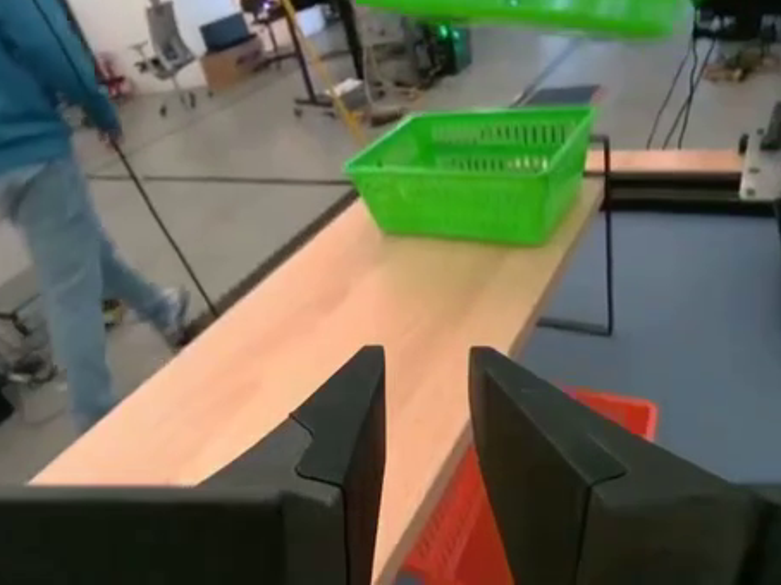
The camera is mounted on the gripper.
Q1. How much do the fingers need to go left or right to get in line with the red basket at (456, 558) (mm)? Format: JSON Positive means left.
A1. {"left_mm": -40}

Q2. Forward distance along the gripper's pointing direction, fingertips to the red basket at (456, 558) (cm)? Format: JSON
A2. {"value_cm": 16.4}

